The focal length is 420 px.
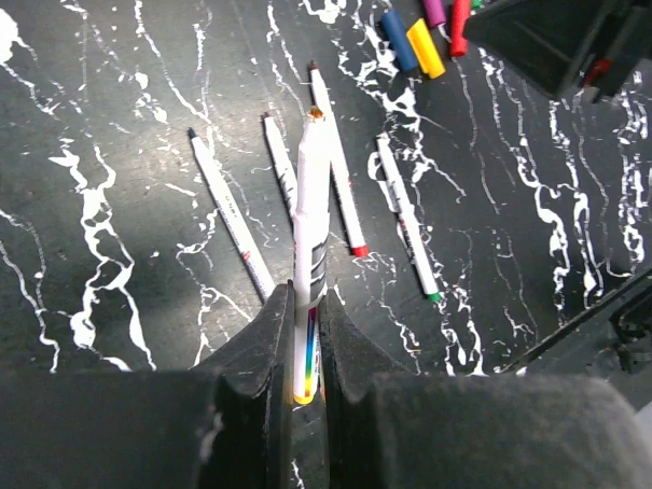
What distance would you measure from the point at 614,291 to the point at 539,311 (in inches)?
4.22

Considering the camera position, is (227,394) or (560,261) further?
(560,261)

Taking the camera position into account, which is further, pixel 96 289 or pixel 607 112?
pixel 607 112

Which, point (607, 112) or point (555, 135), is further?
point (607, 112)

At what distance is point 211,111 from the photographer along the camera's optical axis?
25.6 centimetres

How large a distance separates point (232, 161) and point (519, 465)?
25.3 centimetres

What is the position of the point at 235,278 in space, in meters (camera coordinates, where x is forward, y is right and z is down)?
(0.267, -0.057, 0.022)

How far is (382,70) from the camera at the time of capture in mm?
304

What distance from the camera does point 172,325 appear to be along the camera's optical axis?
0.253 metres

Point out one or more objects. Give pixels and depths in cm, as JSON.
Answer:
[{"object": "pen", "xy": [307, 228], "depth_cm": 11.7}]

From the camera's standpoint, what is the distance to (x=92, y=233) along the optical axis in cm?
23.2

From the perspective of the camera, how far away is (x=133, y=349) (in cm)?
24.4

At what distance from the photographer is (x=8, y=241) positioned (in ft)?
0.707

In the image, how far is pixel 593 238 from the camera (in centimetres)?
40.9

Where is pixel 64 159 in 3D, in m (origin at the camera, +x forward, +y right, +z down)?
(0.224, -0.143, -0.046)

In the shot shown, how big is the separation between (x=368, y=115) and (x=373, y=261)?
0.104 meters

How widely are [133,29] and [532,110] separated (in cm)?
31.8

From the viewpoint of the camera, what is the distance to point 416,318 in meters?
0.328
